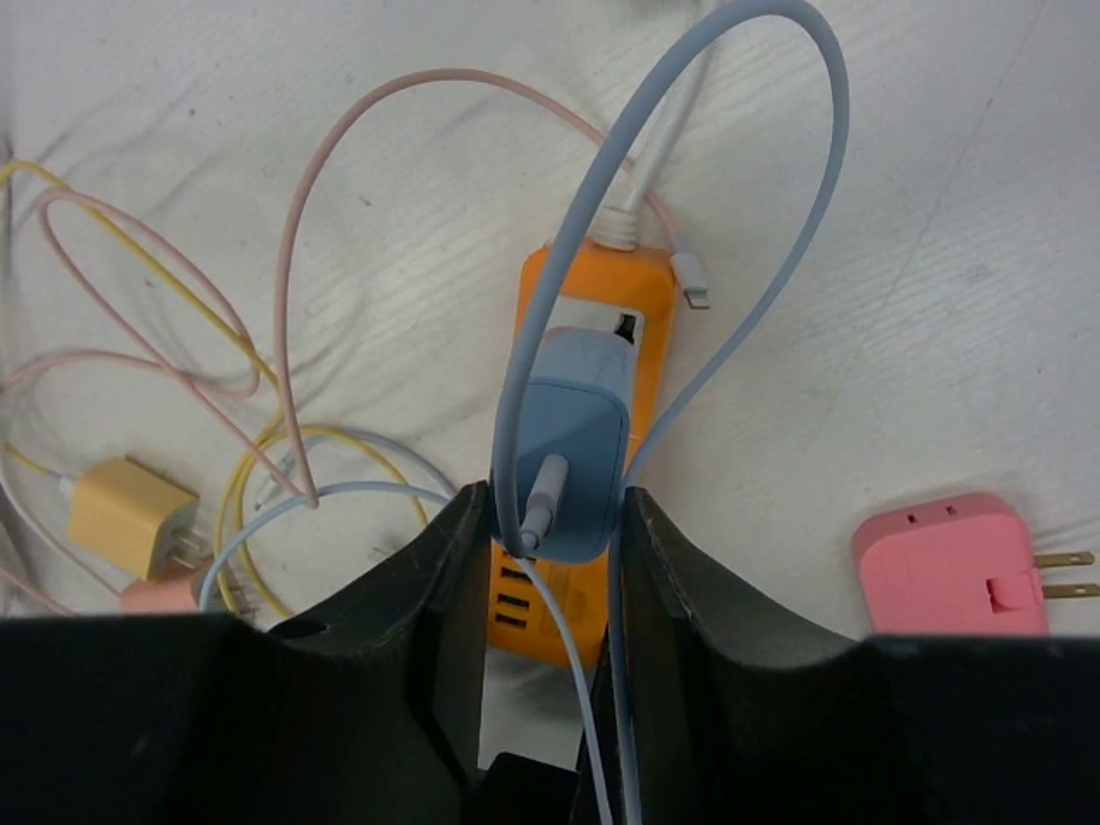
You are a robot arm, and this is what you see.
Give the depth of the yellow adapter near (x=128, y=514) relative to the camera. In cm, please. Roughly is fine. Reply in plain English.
The camera sees the yellow adapter near (x=128, y=514) at a depth of 29 centimeters.

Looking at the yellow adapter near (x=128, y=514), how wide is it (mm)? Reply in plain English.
The real-world width of the yellow adapter near (x=128, y=514) is close to 48 millimeters.

